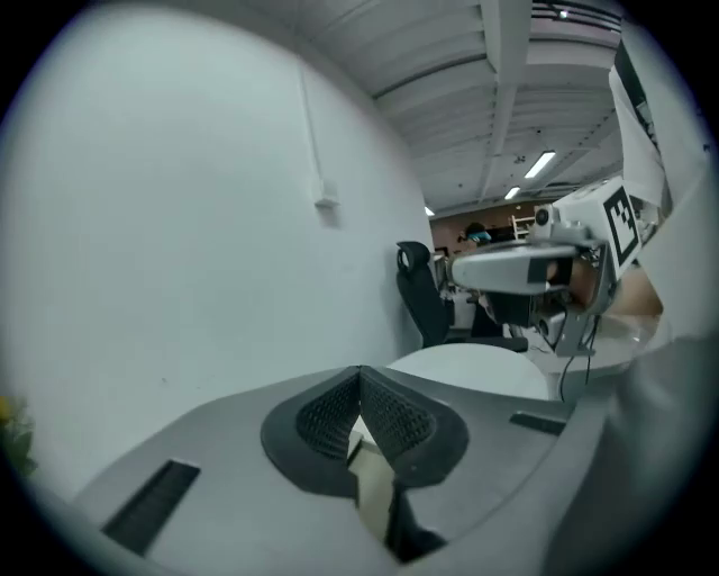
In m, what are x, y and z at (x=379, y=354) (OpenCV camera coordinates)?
(0.095, 0.324, 0.750)

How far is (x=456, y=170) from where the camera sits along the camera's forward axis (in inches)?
107.18

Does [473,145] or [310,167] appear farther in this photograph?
[473,145]

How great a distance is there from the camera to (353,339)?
610 millimetres

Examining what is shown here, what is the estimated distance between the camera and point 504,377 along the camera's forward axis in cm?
33.2

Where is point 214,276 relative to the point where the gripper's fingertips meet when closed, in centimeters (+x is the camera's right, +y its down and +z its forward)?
(-29.2, -7.1, 16.3)

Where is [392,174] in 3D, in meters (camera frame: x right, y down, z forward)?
(0.265, -0.865, 1.176)

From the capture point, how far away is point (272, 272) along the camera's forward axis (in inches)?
15.02

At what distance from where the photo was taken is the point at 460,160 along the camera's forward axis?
7.807ft

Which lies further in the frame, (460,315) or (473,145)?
(473,145)

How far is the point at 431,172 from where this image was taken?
2808mm

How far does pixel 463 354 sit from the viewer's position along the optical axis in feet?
1.604

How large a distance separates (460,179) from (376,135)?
10.512 feet

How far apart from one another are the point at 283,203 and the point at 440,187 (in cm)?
429.6

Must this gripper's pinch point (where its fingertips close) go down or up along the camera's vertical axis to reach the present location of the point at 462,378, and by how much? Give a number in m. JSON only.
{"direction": "down", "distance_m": 0.204}

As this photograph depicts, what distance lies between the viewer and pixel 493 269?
0.349 feet

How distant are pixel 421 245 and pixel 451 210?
4649 millimetres

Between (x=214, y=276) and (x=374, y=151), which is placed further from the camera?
(x=374, y=151)

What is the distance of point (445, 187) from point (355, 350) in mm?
4405

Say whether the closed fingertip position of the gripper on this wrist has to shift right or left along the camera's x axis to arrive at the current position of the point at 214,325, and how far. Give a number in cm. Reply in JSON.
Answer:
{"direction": "left", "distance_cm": 28.9}

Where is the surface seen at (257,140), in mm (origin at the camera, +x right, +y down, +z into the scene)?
(-275, -397, 336)

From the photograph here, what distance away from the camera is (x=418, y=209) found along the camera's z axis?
173.2 centimetres

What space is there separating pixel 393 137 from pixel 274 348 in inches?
80.84

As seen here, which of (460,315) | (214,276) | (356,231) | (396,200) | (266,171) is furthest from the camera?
(460,315)

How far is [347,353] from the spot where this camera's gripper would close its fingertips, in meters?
0.506

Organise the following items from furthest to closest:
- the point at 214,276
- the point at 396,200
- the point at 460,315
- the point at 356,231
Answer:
the point at 460,315 → the point at 396,200 → the point at 356,231 → the point at 214,276

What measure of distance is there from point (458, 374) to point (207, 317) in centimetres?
62.6
